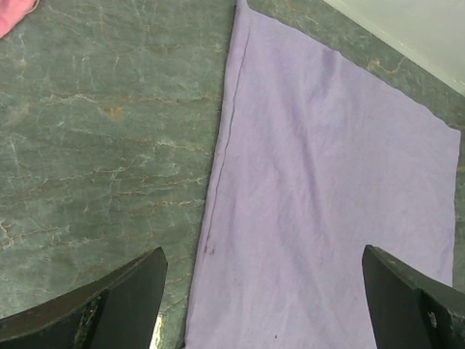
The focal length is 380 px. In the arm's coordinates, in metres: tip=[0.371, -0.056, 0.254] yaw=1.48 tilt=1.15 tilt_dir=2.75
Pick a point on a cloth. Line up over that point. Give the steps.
Cloth: at (333, 165)
Going straight down, the gripper lands at: (122, 267)
Offset right in the picture ≈ 0.266 m
Offset up in the picture ≈ 0.137 m
Picture right, in the arm's axes = (cos(yaw), sin(yaw)) = (cos(1.48), sin(1.48)) = (0.091, 0.996)
Picture up, in the arm's axes = (-sin(yaw), cos(yaw)) = (-0.996, 0.091)
Move = offset right × picture right + offset up × picture up = 0.266 × (0.091, 0.996) + 0.137 × (-0.996, 0.091) = (-0.112, 0.277) m
New position = tip + move = (0.371, -0.056) + (-0.112, 0.277) = (0.259, 0.221) m
Distance to move = √((-0.112)² + 0.277²) = 0.299 m
Lined up already (within 0.02 m)? 0.299 ≥ 0.02, so no
